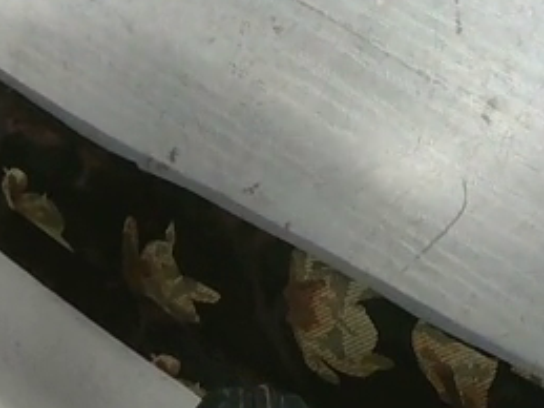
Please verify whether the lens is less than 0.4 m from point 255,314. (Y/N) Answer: Y
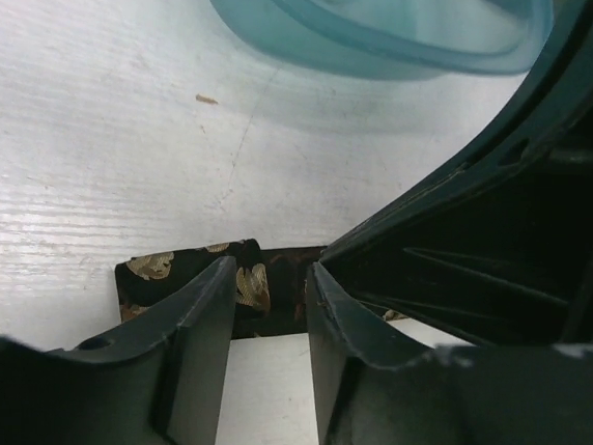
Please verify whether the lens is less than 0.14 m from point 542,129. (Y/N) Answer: Y
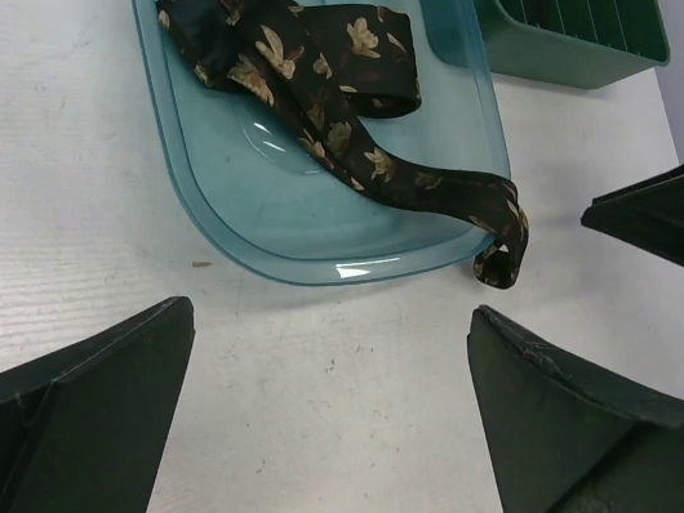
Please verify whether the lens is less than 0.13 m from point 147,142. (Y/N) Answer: N
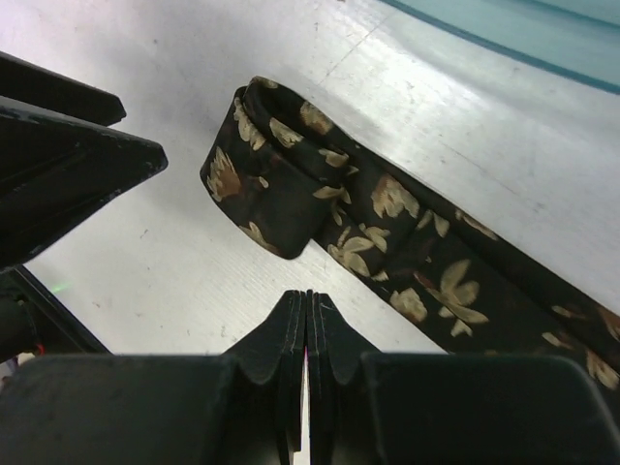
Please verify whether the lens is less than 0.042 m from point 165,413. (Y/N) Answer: Y
